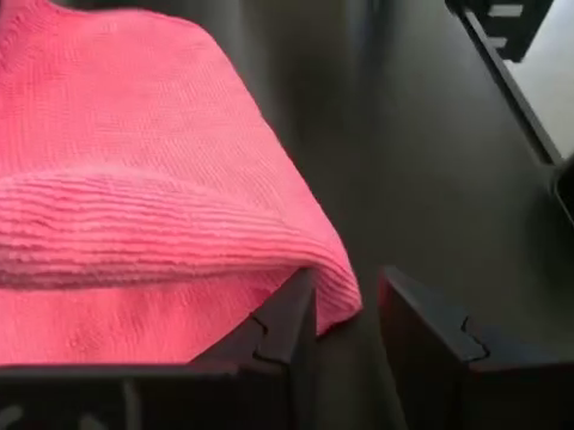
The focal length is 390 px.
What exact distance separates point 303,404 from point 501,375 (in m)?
0.04

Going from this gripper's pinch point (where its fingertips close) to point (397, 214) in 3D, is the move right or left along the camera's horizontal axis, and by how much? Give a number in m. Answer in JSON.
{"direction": "right", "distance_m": 0.029}

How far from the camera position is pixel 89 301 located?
4.70 inches

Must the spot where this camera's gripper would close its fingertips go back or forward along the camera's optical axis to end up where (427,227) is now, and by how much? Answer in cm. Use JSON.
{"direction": "forward", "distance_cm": 4.6}

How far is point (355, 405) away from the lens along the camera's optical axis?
11.5 cm

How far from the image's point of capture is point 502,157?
177 mm

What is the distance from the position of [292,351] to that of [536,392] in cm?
3.5

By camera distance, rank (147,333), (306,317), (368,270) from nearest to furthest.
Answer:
(306,317), (147,333), (368,270)

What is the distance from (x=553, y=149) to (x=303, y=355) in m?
0.18

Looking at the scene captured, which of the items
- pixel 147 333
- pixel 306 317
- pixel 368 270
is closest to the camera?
pixel 306 317

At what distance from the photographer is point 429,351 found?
0.07 meters

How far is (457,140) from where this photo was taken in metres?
0.18

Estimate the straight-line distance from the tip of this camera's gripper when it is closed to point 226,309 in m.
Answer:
0.04

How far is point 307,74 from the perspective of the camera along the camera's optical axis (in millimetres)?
221

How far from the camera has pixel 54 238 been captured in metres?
0.08

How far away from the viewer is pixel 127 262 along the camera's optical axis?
8.9 centimetres

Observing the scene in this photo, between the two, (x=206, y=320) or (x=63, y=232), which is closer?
(x=63, y=232)

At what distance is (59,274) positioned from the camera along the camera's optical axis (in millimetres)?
84

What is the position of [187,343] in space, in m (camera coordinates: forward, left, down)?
(0.114, 0.029, 0.038)

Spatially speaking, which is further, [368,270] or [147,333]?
[368,270]

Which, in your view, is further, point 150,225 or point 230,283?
point 230,283

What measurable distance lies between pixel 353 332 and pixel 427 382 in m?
0.06

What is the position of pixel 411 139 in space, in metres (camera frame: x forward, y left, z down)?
(0.186, -0.061, -0.037)

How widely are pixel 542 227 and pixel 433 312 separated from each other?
0.360 ft

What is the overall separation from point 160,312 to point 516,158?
6.61 inches

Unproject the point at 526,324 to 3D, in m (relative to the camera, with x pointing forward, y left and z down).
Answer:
(0.128, -0.083, 0.038)

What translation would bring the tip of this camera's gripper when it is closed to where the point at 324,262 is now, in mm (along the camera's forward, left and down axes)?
(-2, 7, -7)
